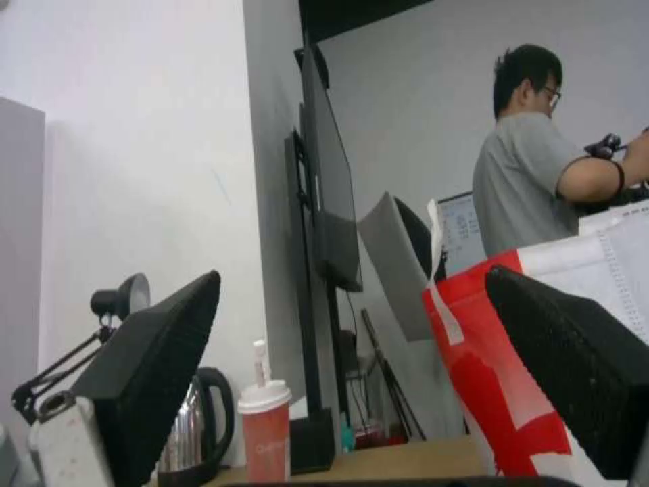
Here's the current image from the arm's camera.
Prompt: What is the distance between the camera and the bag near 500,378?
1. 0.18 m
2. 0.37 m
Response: 2. 0.37 m

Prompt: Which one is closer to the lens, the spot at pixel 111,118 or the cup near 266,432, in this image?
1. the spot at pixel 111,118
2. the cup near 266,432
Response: 2. the cup near 266,432

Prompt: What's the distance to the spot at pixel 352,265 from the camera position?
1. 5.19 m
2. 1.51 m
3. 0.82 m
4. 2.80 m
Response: 2. 1.51 m

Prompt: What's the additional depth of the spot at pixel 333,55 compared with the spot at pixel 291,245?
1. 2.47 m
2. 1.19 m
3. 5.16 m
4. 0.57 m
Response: 1. 2.47 m

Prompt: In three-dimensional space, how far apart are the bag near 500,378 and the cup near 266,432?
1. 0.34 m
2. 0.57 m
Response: 1. 0.34 m

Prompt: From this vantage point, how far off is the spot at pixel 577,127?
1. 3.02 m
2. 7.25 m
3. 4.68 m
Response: 1. 3.02 m

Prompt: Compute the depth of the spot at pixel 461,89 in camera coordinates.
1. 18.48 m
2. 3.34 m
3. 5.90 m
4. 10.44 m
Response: 2. 3.34 m

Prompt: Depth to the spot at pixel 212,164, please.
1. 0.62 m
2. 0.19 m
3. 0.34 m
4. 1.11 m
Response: 4. 1.11 m

